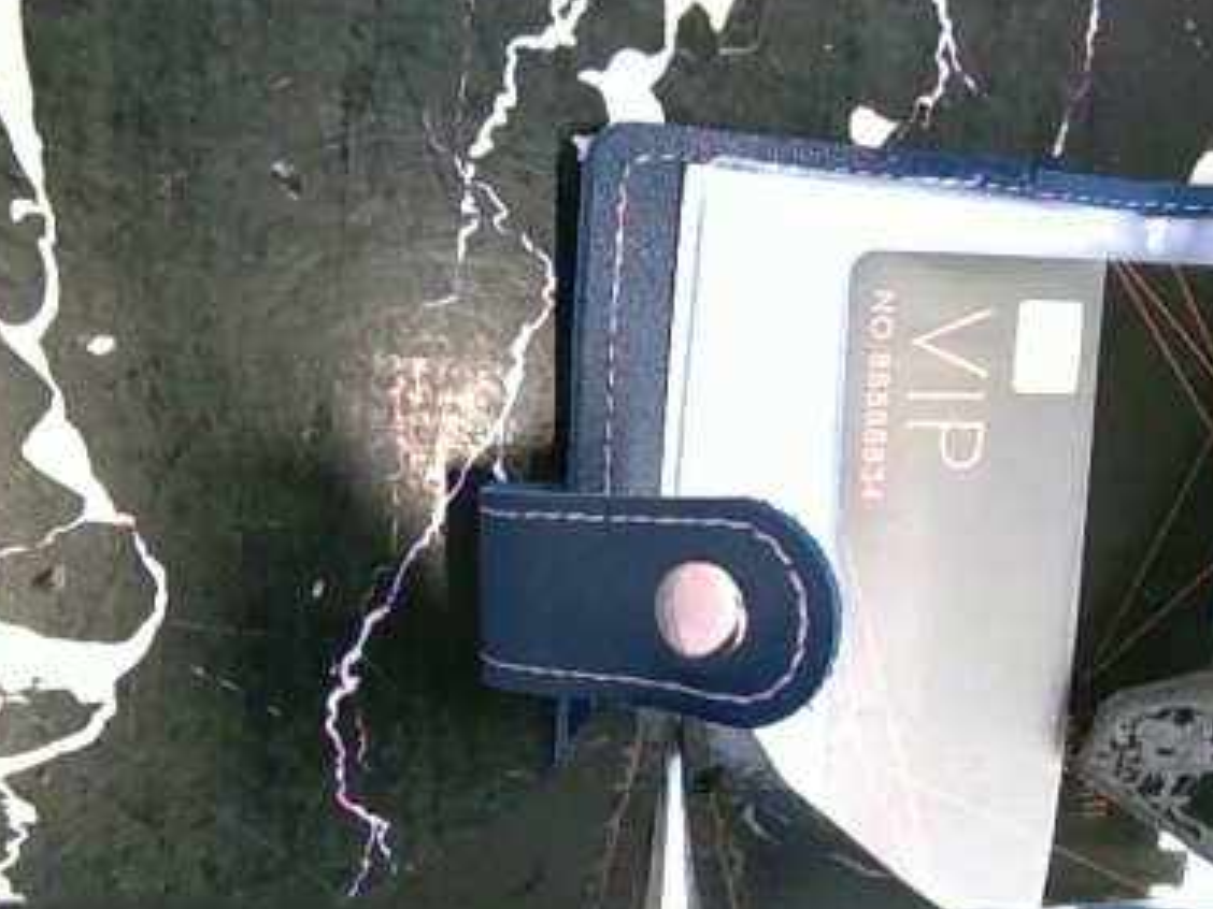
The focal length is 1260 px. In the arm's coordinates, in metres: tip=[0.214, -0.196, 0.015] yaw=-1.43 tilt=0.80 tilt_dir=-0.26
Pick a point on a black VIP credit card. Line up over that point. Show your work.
Black VIP credit card: at (1037, 478)
Spot straight below the gripper: (647, 694)
Error right in the image ~ 0.046 m
Error up in the image ~ 0.027 m
Image right, in the arm's axes = (cos(yaw), sin(yaw)) = (cos(-1.43), sin(-1.43)) = (0.140, -0.990)
Image up, in the arm's axes = (-sin(yaw), cos(yaw)) = (0.990, 0.140)
Move = error right * image right + error up * image up = 0.046 * (0.140, -0.990) + 0.027 * (0.990, 0.140) = (0.033, -0.042) m
Target = tip + move = (0.214, -0.196) + (0.033, -0.042) = (0.247, -0.238) m
Length of the move = sqrt(0.033**2 + (-0.042)**2) = 0.053 m
Lined up before moving (within 0.02 m)? 0.053 >= 0.02, so no
